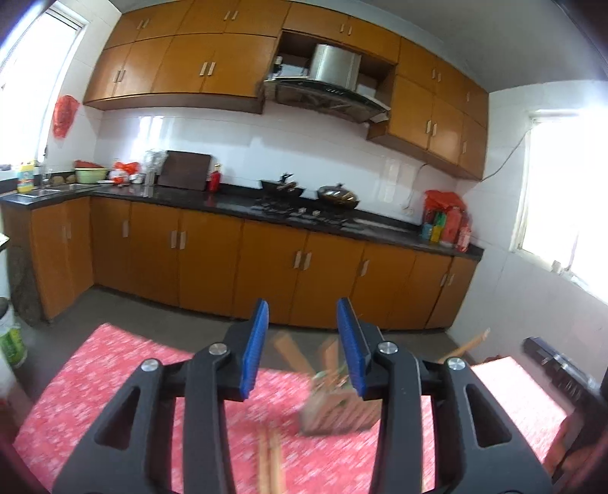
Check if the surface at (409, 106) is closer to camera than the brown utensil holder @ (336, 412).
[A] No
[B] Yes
A
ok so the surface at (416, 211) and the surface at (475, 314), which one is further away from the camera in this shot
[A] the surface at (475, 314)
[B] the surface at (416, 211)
B
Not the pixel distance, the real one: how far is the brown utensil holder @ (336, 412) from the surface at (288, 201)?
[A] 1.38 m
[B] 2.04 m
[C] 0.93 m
A
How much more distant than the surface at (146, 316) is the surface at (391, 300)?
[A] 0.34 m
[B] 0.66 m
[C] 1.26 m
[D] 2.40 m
A
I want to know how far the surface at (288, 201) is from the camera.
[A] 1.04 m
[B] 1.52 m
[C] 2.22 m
B
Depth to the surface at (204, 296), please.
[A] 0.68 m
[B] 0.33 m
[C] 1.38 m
C
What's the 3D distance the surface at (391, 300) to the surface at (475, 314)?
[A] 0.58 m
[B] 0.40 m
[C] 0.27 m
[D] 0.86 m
D
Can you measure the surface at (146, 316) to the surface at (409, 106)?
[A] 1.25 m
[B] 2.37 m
B
